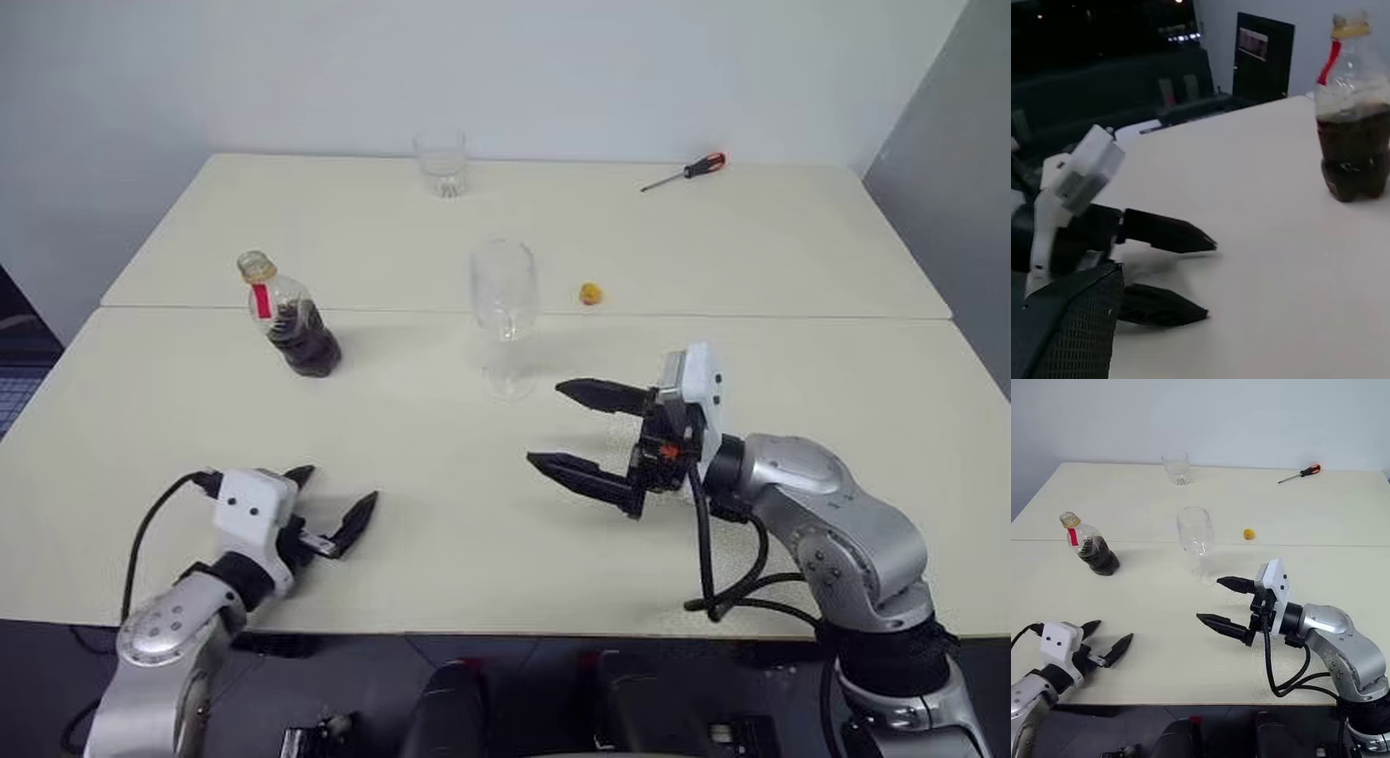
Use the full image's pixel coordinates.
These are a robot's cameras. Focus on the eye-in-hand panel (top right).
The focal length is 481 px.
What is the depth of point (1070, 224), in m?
0.313
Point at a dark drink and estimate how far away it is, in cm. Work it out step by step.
Position in the image: (1354, 158)
Opposite edges: (1354, 12), (1354, 199)
Size in pixels = 199 - 12 = 187 px
Physical size ≈ 15.4 cm
Distance from the camera = focal length * physical size / size in pixels = 481 * 15.4 / 187 = 39.6 cm
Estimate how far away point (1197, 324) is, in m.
0.330
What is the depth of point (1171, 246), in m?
0.392
